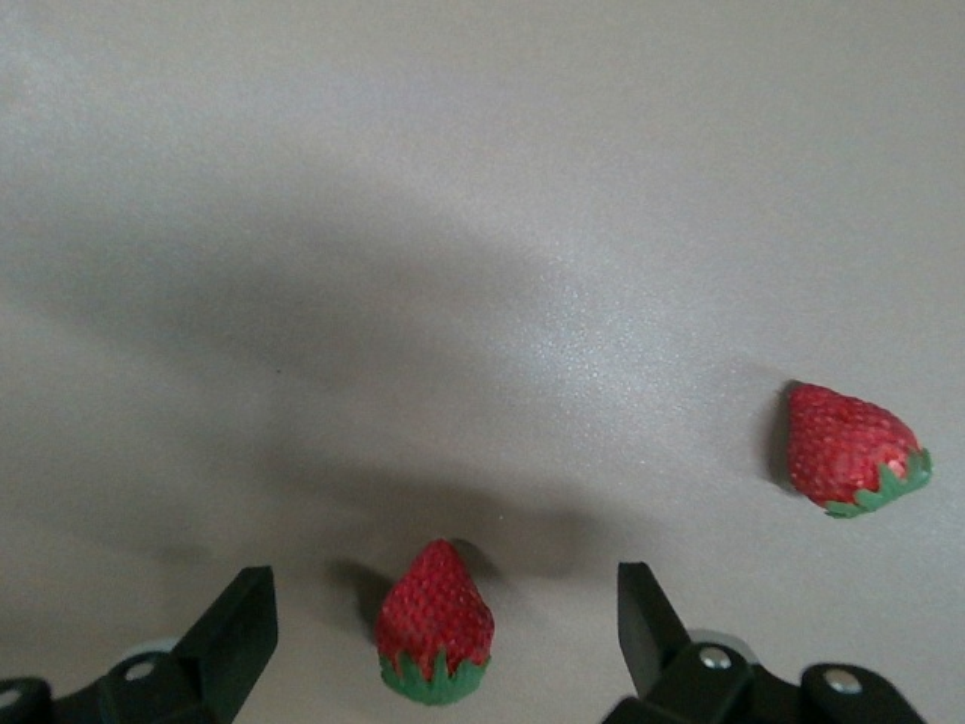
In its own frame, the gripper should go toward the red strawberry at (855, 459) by 10.3 centimetres right and 3.8 centimetres up.
